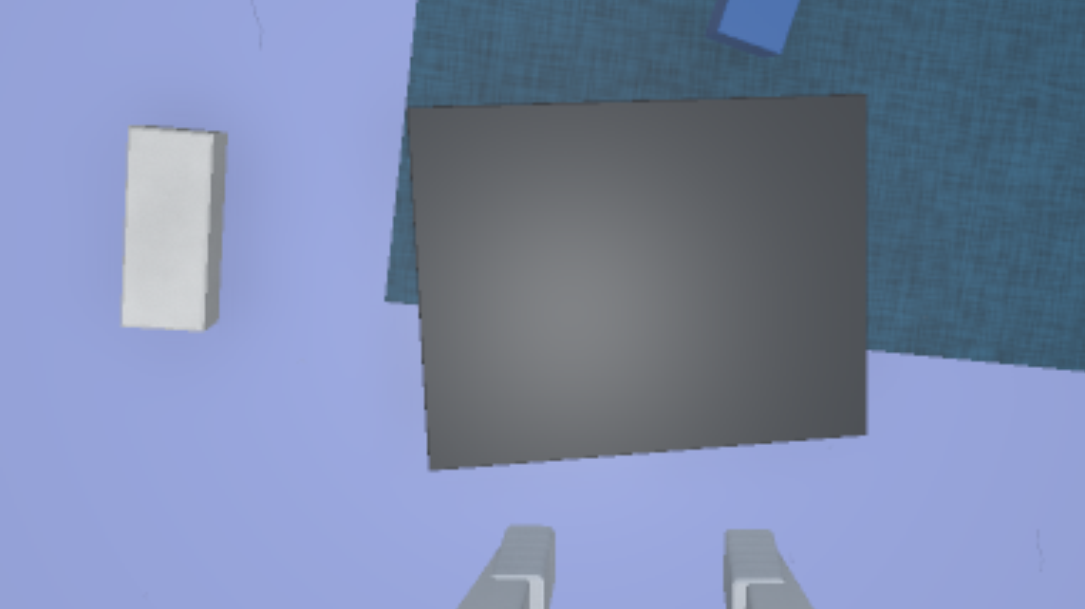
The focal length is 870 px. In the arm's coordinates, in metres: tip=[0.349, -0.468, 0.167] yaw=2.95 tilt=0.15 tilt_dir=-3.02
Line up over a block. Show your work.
Block: pixel (753, 12)
Spot straight below the gripper: (580, 311)
Offset right in the image ≈ 0.075 m
Offset up in the image ≈ 0.129 m
Image right, in the arm's axes = (cos(yaw), sin(yaw)) = (cos(2.95), sin(2.95)) = (-0.982, 0.190)
Image up, in the arm's axes = (-sin(yaw), cos(yaw)) = (-0.190, -0.982)
Move = offset right × image right + offset up × image up = 0.075 × (-0.982, 0.190) + 0.129 × (-0.190, -0.982) = (-0.098, -0.112) m
Goal = tip + move = (0.349, -0.468) + (-0.098, -0.112) = (0.251, -0.580) m
Length of the move = √((-0.098)² + (-0.112)²) = 0.149 m
Already lined up (within 0.02 m)? 0.149 ≥ 0.02, so no
